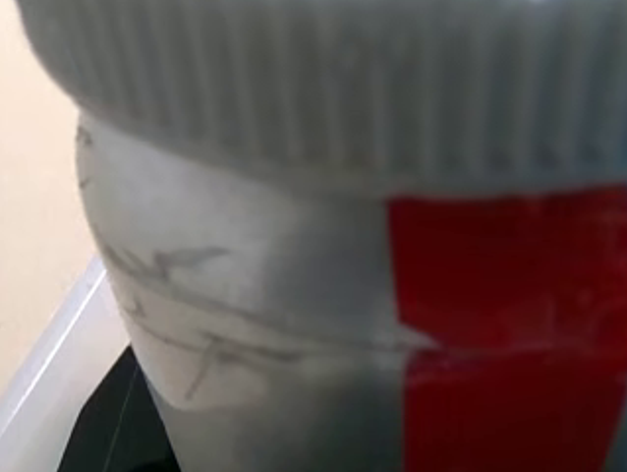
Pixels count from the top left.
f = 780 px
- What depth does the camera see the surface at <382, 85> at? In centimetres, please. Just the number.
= 5.0
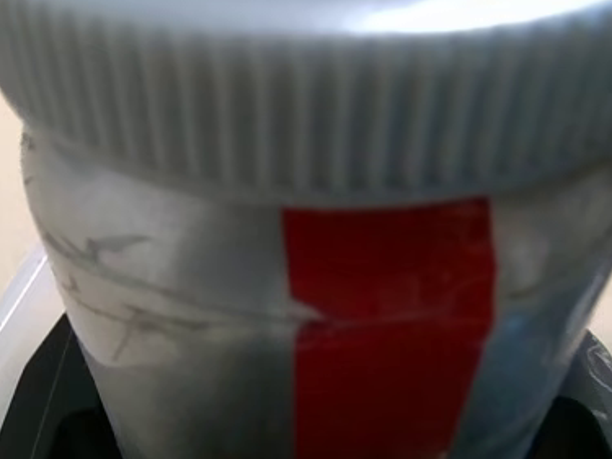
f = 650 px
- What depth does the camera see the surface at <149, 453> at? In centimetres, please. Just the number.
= 7.7
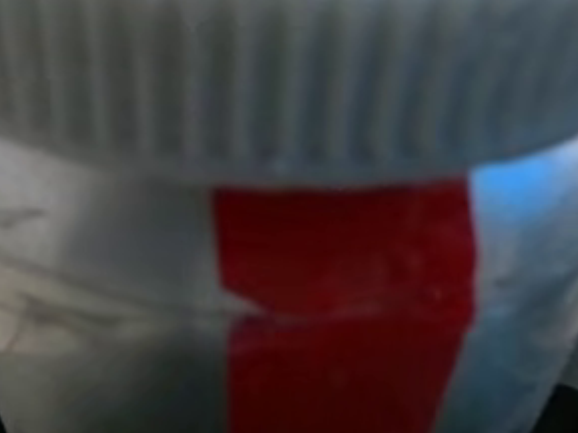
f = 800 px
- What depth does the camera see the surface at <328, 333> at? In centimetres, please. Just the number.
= 5.7
